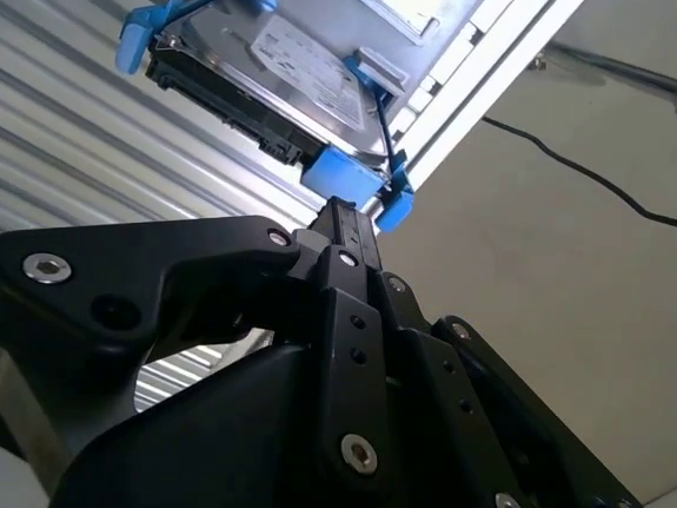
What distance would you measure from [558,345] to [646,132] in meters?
0.77

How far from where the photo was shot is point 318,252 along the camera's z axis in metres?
0.13

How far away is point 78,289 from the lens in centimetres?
7.0

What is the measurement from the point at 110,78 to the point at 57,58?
0.114 ft

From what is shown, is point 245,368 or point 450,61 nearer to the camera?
point 245,368

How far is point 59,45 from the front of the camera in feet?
0.96

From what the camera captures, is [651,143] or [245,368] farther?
[651,143]

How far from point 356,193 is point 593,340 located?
1.73 meters

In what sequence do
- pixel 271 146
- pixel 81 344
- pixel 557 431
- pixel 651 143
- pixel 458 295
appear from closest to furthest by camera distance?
pixel 81 344 → pixel 557 431 → pixel 271 146 → pixel 651 143 → pixel 458 295

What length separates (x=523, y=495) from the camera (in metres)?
0.07

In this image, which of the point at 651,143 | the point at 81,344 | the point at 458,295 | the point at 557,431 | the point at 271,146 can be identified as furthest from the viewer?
the point at 458,295

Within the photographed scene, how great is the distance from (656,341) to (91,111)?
1873 millimetres

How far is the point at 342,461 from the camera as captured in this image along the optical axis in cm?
6.3

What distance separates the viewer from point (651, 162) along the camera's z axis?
4.120 feet

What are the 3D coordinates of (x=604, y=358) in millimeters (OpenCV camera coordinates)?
(951, 374, 1684)

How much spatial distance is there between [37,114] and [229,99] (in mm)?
234

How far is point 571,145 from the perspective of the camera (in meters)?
1.23

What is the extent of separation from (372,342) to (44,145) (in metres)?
0.34

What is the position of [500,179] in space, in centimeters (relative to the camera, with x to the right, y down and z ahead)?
(44.3, -20.3, 127.6)

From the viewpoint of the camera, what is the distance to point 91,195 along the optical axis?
352 mm

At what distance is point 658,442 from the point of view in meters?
1.97

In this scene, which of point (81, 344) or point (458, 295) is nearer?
point (81, 344)

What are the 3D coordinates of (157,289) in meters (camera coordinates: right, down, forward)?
(-0.031, 0.006, 0.078)
